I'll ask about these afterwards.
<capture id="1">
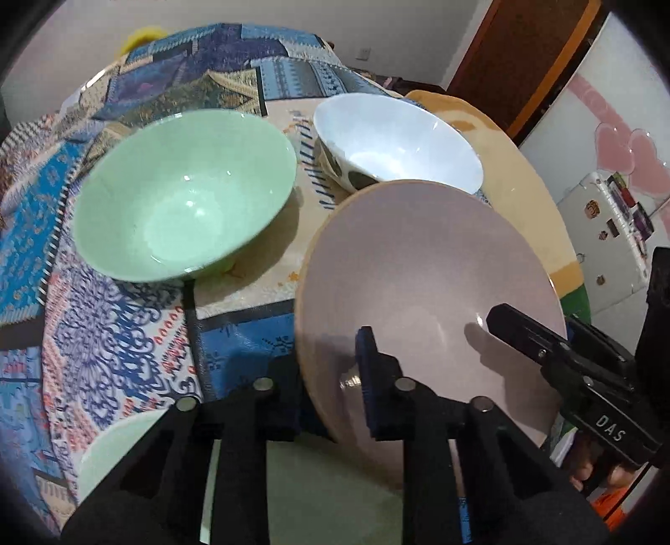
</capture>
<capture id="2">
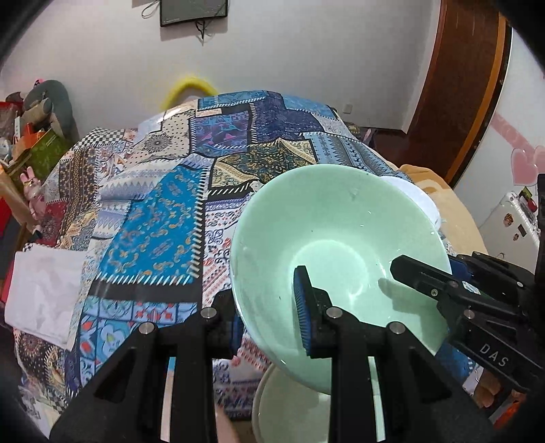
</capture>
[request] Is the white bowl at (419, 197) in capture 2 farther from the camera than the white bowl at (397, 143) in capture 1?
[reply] yes
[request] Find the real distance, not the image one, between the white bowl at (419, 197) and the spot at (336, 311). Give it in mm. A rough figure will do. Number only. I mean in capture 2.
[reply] 361
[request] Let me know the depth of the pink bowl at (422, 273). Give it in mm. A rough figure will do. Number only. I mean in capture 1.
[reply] 148
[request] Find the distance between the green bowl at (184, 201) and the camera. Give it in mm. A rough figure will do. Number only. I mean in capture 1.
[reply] 160
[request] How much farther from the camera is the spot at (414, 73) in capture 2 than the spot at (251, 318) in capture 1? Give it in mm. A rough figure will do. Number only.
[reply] 1214
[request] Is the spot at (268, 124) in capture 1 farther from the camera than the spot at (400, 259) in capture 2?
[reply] yes
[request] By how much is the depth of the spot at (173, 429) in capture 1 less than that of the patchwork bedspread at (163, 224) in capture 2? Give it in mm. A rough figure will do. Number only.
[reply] 263
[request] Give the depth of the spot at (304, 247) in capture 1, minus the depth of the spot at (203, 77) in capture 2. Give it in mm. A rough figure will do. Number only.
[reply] -916
